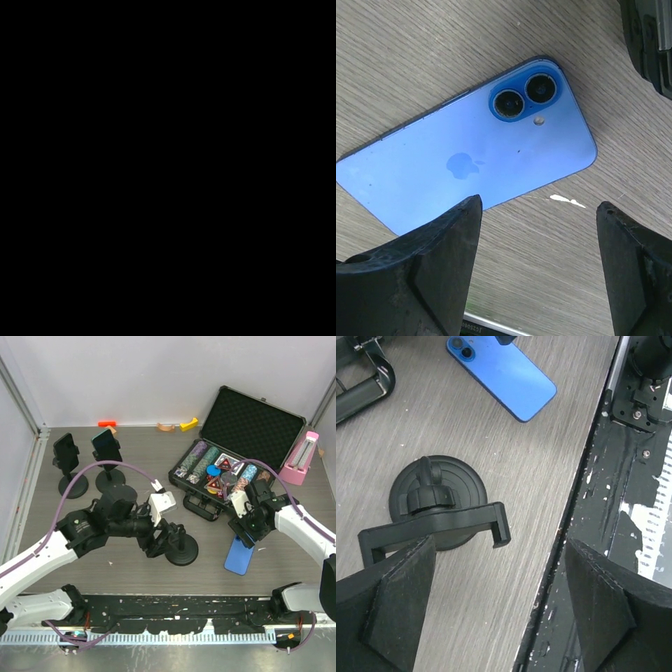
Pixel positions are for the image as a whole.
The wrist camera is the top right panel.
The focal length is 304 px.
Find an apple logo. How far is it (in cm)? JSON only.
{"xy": [459, 165], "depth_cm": 17.7}
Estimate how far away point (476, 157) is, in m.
0.17
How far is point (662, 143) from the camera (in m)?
0.18
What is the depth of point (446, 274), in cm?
9.6
